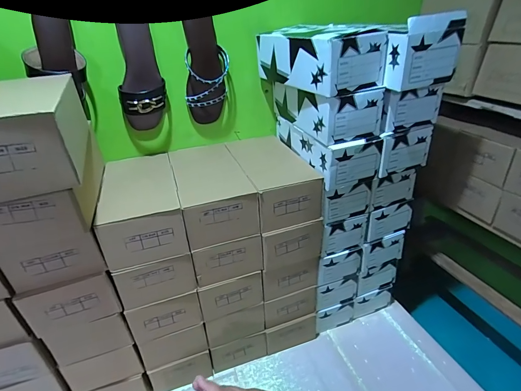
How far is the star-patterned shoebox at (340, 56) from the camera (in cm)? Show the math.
Edges: (257, 60), (386, 60)
True size ≈ 25.8 cm
Size in pixels = 386 - 257 = 129 px
Focal length ≈ 310 px
Distance = focal length * true size / size in pixels = 310 * 25.8 / 129 = 62.0 cm
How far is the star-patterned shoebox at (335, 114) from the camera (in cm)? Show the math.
Edges: (273, 110), (382, 115)
True size ≈ 23.6 cm
Size in pixels = sqrt((382 - 273)^2 + (115 - 110)^2) = 109 px
Distance = focal length * true size / size in pixels = 310 * 23.6 / 109 = 67.1 cm
